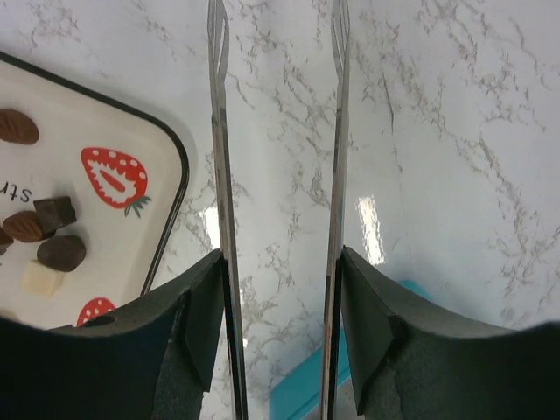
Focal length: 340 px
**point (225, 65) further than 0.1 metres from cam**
Yes

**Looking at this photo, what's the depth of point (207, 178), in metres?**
0.29 metres

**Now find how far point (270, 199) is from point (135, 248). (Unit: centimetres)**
12 centimetres

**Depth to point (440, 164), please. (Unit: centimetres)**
29 centimetres

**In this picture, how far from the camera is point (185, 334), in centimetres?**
8 centimetres

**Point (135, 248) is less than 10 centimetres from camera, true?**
No

